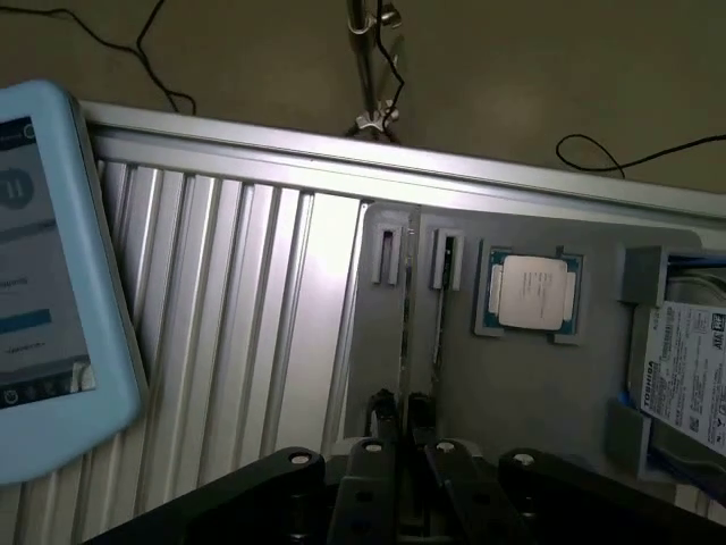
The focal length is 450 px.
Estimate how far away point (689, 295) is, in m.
0.213
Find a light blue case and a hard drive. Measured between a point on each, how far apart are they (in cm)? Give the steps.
Light blue case: pixel (45, 274), depth ≈ 25.7 cm
Hard drive: pixel (686, 380), depth ≈ 20.4 cm
Gap across the image ≈ 33.8 cm
Depth gap = 25.7 - 20.4 = 5.3 cm
Distance = √(gap across the image² + depth gap²) = √(33.8² + 5.3²) = 34.2 cm
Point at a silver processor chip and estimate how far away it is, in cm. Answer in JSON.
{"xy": [532, 291], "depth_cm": 25.8}
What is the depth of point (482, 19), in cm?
115.4
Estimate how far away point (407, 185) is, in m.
0.282
